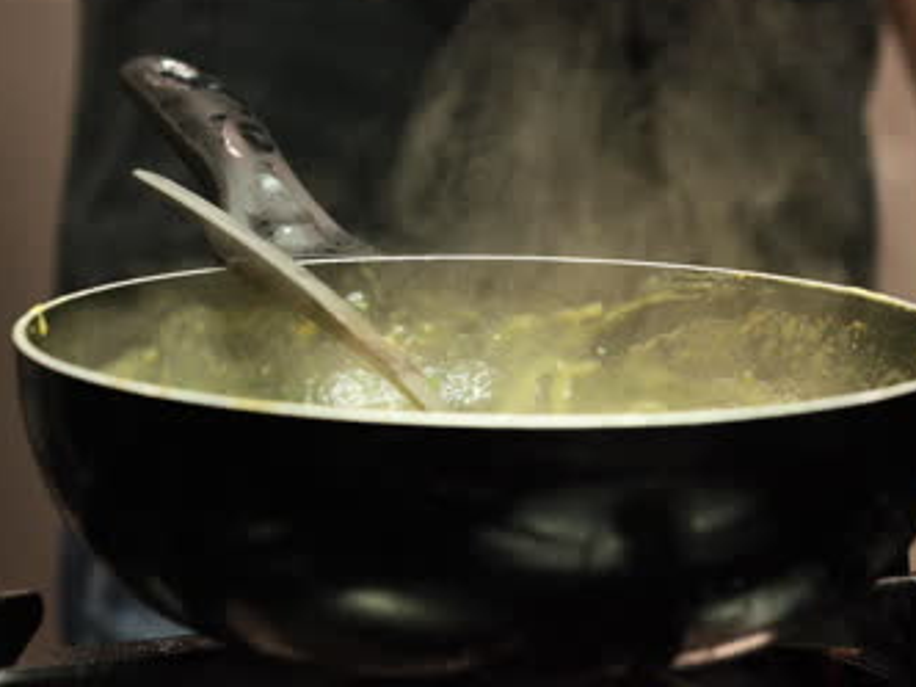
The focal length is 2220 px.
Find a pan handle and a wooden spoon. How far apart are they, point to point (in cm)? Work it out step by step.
Pan handle: at (235, 158), depth: about 77.6 cm
Wooden spoon: at (296, 288), depth: about 70.1 cm
Difference across the image: about 5.3 cm
Depth difference = 77.6 - 70.1 = 7.5 cm
Straight-line distance = sqrt(difference across the image^2 + depth difference^2) = sqrt(5.3^2 + 7.5^2) = 9.2 cm
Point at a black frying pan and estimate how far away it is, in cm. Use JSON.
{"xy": [478, 481], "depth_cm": 57.7}
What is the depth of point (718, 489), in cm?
58.7
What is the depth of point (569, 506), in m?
0.579
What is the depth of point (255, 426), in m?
0.583
